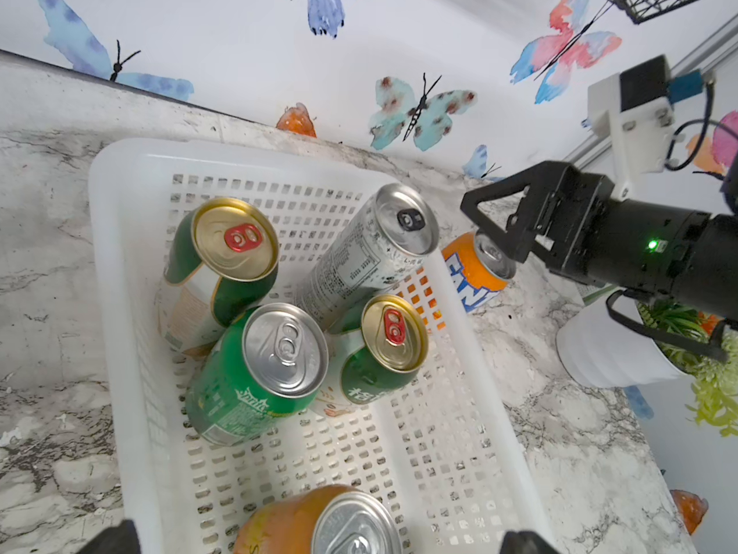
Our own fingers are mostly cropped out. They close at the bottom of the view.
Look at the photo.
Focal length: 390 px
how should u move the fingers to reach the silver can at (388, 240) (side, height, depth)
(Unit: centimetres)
right: 4.5 cm, up: 2.0 cm, forward: 18.5 cm
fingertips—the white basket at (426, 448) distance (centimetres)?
27.1 cm
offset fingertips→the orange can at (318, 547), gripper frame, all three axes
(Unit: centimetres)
right: 0.0 cm, down: 8.6 cm, forward: 6.0 cm
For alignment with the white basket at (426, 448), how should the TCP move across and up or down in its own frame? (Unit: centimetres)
right: 9.6 cm, down: 15.7 cm
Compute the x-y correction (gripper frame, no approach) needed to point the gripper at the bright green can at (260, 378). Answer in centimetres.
left: 3.0 cm, down: 2.9 cm
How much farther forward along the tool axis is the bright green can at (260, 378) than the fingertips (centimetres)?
11.1 cm
